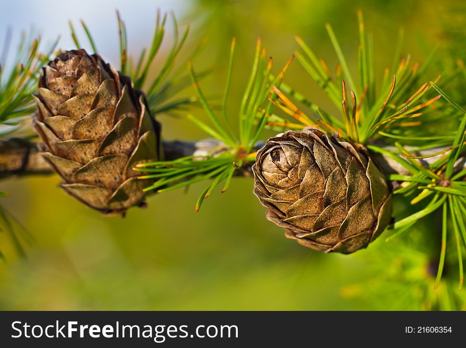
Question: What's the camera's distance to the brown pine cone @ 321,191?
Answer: Approximately 10.7cm.

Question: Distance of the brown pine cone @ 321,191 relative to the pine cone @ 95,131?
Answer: Approximately 4.3cm.

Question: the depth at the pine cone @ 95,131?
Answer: Approximately 11.8cm.

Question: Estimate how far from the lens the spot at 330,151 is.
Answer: Approximately 10.8cm.

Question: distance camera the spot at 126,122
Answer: Approximately 11.9cm.

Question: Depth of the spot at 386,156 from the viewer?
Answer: Approximately 11.9cm.

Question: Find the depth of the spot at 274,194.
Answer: Approximately 10.8cm.

